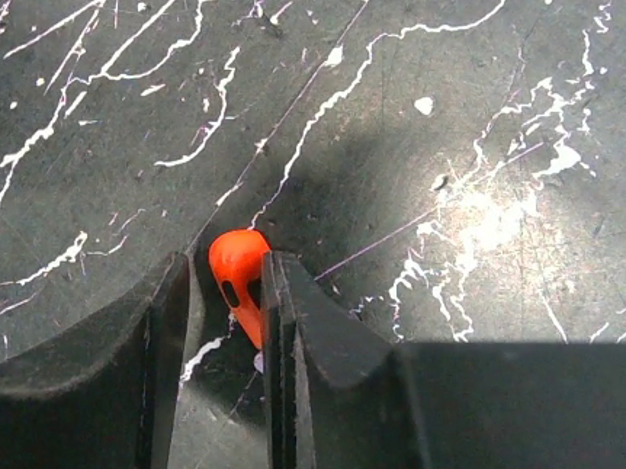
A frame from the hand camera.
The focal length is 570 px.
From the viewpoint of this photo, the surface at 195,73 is 15.5 cm away.
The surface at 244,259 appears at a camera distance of 15.2 cm.
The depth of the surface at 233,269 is 15.2 cm.
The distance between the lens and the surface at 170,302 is 10.9 cm.
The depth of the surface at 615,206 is 15.0 cm.
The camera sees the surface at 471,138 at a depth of 15.1 cm.
